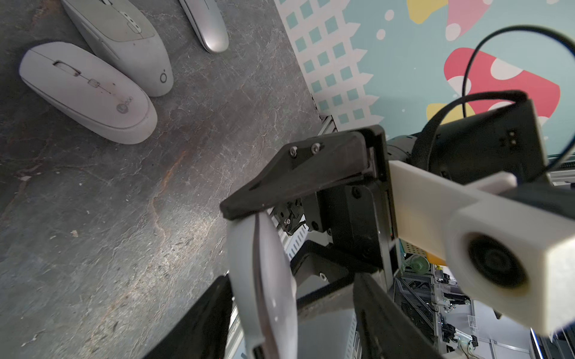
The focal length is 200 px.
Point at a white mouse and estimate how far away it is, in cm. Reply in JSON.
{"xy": [88, 90], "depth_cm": 18.1}
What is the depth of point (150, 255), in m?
0.224
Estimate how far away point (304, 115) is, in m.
0.530
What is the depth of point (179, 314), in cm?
23.9
